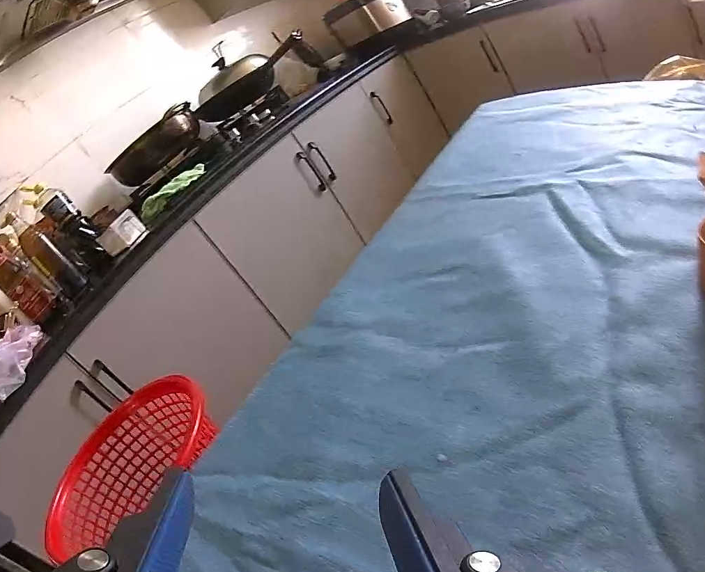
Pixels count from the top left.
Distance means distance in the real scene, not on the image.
The vector from the spot at (575,321) to the spot at (279,497) has a length of 7.2 in.
The vector from the spot at (235,479) to the spot at (528,78) has a length of 62.0 in.
The vector from the spot at (363,326) to the spot at (301,28) has a length of 82.8 in.
Relative to the camera, the spot at (528,78) sits at a depth of 52.1 in.
Of the spot at (235,479) and the spot at (301,28), the lower depth value goes to the spot at (235,479).
